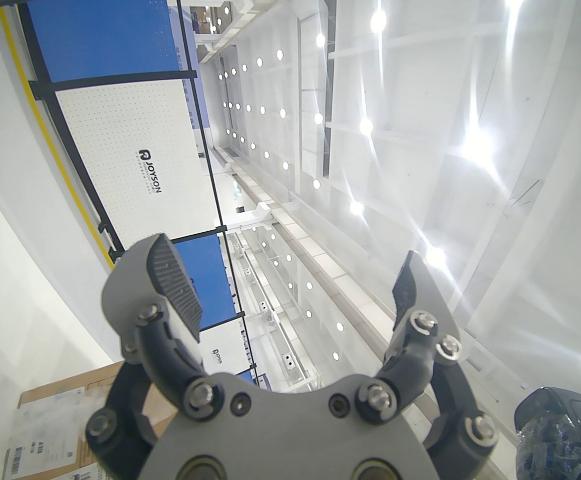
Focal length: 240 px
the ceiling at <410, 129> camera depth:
152.7 inches.
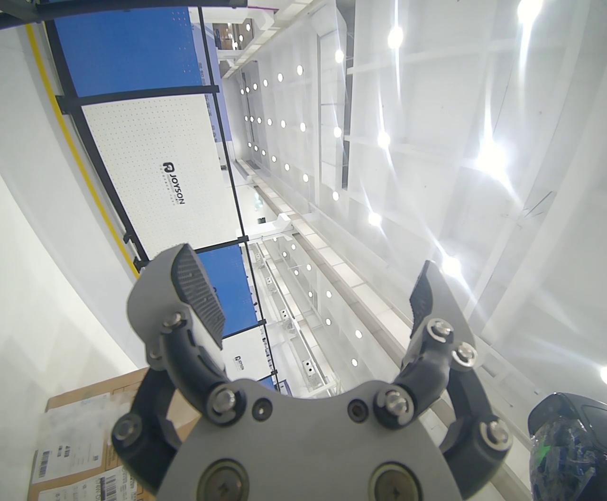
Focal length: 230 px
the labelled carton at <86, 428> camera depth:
10.8 inches.
